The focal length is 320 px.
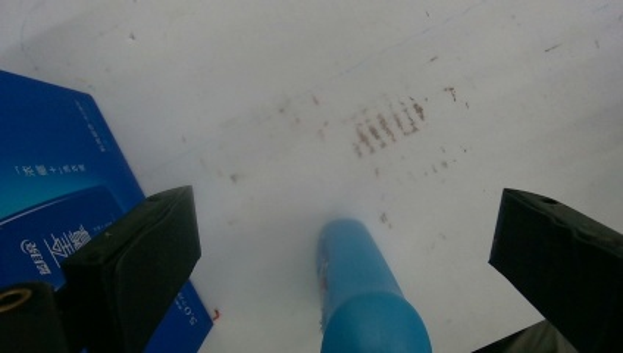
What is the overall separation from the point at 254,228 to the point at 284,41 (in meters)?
0.174

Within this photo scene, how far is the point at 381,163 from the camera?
0.976 feet

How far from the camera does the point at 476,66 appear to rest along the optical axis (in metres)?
0.289

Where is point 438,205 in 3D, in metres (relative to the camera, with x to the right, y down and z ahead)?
(0.120, 0.027, 0.302)

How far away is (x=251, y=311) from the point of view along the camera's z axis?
31.1 centimetres

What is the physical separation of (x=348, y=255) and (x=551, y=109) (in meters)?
0.243

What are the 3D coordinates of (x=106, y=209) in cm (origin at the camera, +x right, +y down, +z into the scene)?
(-15.5, 2.5, 24.0)

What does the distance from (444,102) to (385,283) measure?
196mm

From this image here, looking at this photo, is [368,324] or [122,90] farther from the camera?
[122,90]

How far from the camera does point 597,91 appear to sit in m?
0.291

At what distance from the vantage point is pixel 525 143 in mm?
296

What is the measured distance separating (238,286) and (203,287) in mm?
34

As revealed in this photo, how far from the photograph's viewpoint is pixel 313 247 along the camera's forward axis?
30.5 centimetres

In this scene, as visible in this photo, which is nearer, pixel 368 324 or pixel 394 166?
pixel 368 324

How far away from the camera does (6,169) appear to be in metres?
0.177

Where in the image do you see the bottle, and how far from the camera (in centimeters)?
(368, 293), 15.1 centimeters

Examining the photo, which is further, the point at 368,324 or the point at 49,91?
the point at 49,91

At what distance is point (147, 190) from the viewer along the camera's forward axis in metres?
0.299
